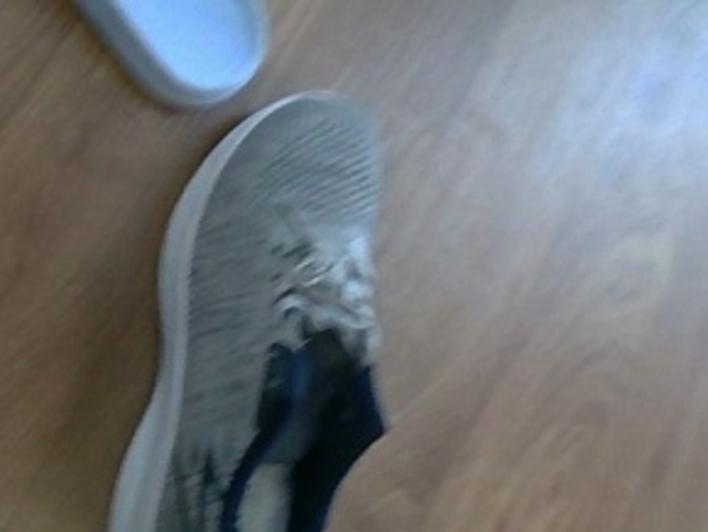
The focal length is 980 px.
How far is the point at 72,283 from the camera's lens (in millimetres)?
456

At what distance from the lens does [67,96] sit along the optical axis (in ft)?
1.512

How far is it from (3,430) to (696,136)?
0.492 meters

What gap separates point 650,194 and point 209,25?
12.81 inches

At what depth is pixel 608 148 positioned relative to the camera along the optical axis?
63.8 cm

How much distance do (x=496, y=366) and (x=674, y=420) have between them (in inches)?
5.94

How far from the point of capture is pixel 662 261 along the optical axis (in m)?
0.655

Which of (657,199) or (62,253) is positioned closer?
(62,253)

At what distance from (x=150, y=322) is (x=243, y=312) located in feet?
0.235

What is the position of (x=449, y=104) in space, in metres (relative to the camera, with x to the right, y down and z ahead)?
(0.055, -0.093, 0.574)

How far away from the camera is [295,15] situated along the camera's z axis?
0.523 m

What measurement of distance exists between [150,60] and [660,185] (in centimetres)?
36.1

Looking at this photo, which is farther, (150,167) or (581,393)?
(581,393)

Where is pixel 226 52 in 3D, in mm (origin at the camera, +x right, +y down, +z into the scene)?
(-63, -105, 483)

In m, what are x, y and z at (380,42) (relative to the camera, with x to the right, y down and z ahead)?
(0.014, -0.124, 0.552)

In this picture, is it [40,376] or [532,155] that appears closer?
[40,376]

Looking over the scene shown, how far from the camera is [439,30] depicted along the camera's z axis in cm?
57.6

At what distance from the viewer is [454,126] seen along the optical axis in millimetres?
575

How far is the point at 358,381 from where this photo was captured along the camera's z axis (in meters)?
0.417

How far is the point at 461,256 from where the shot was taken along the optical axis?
0.570 metres

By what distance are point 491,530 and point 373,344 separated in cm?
19.8
